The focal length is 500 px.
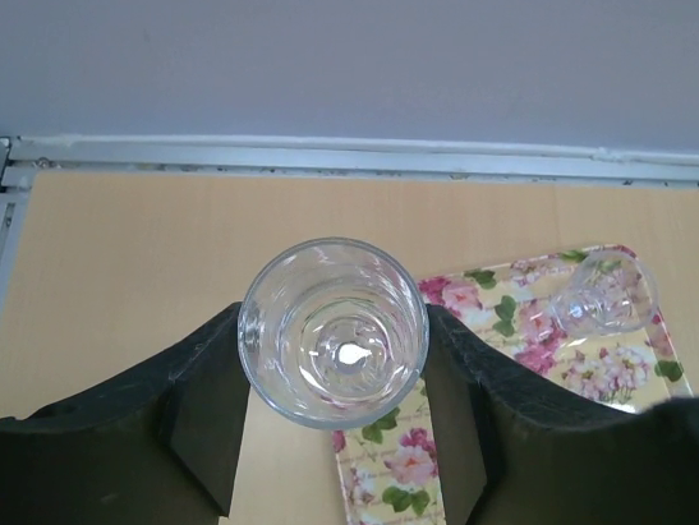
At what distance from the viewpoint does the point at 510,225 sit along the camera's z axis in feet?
1.53

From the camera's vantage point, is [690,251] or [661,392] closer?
[661,392]

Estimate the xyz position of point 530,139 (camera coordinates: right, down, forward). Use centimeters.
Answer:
(17.8, -12.1, 48.5)

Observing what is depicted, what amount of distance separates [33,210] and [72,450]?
1.663 ft

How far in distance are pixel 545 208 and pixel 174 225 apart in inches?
13.78

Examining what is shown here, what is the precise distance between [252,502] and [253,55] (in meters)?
0.35

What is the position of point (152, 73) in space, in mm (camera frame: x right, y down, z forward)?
(-165, -159, 419)

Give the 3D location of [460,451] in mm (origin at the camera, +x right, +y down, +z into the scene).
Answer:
(22, 37, 97)

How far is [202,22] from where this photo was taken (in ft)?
1.19

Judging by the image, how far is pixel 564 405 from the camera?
72 millimetres

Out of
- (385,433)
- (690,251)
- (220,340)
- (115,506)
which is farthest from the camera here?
(690,251)

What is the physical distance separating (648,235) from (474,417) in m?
0.46

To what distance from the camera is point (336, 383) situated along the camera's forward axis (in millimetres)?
128

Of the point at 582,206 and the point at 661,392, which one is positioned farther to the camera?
the point at 582,206

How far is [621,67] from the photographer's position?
0.38 m

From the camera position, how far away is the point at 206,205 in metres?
0.47

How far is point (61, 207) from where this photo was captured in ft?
1.57

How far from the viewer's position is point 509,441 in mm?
65

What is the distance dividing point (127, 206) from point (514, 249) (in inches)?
14.41

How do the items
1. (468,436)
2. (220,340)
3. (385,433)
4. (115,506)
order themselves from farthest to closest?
1. (385,433)
2. (220,340)
3. (468,436)
4. (115,506)

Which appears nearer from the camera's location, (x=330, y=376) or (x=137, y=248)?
(x=330, y=376)

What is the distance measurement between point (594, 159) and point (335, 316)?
459 mm

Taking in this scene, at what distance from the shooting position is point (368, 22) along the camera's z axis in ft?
1.16
